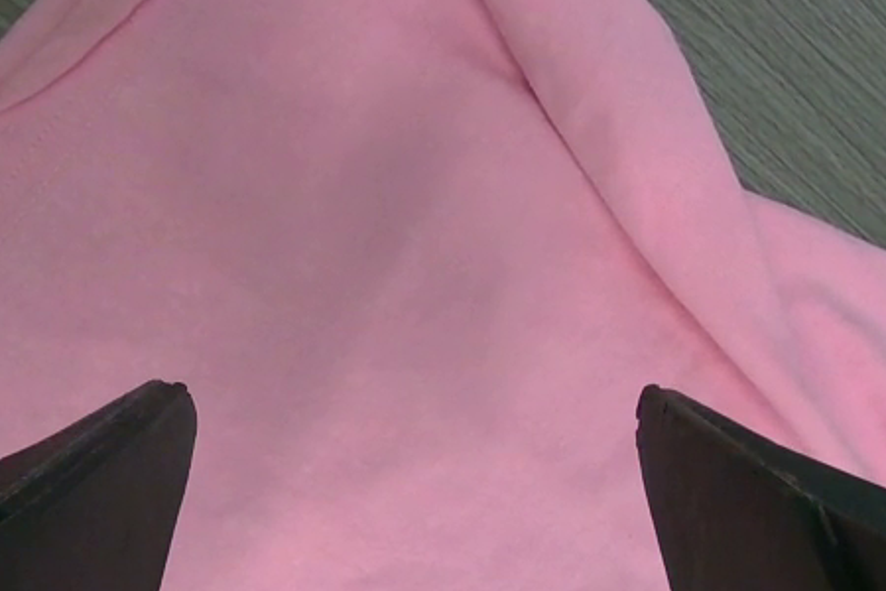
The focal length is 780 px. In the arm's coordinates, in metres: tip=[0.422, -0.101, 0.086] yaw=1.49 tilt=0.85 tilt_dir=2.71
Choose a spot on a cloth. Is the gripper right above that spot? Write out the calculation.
Cloth: pixel (343, 152)
Where the gripper would land: (327, 360)
Gap right in the picture ~ 0.005 m
Gap up in the picture ~ 0.056 m
Picture right, in the arm's axes = (cos(yaw), sin(yaw)) = (cos(1.49), sin(1.49)) = (0.081, 0.997)
Picture up, in the arm's axes = (-sin(yaw), cos(yaw)) = (-0.997, 0.081)
Move = gap right * picture right + gap up * picture up = 0.005 * (0.081, 0.997) + 0.056 * (-0.997, 0.081) = (-0.055, 0.010) m
Target = tip + move = (0.422, -0.101) + (-0.055, 0.010) = (0.367, -0.091) m
Distance to move = sqrt((-0.055)**2 + 0.010**2) = 0.056 m
Lined up (within 0.02 m)? 0.056 >= 0.02, so no
